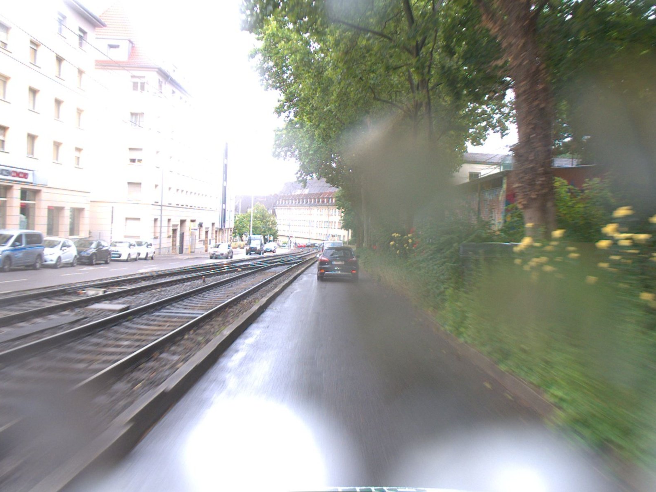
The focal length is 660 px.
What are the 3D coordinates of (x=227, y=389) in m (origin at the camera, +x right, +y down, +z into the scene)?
(-1.21, 1.65, 8.03)

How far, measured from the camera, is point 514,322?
8515mm

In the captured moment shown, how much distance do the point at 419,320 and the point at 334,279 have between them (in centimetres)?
1509

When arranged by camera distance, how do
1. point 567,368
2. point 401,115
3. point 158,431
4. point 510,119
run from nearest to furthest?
point 158,431 < point 567,368 < point 510,119 < point 401,115

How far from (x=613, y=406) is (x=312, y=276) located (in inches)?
1016

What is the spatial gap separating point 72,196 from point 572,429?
47.7 meters

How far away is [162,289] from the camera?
21.9 metres

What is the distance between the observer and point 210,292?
70.9 feet

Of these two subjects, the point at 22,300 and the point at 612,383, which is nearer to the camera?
the point at 612,383

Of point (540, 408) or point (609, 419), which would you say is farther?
point (540, 408)

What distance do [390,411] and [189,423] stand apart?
6.81 ft

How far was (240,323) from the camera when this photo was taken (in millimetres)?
13256

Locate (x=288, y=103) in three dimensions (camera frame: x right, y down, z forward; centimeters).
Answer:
(-270, -927, 4524)

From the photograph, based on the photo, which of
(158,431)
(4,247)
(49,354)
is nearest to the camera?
(158,431)

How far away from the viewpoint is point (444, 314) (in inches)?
488

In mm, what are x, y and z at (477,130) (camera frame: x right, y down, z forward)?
(7124, -5195, 31283)

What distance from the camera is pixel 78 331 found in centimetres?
1223

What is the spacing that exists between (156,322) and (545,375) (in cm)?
959

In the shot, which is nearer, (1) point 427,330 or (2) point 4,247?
(1) point 427,330

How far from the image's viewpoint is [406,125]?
3271cm

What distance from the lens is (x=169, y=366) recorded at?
9482 mm

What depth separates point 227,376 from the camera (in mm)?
8624

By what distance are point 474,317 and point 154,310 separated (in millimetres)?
8302
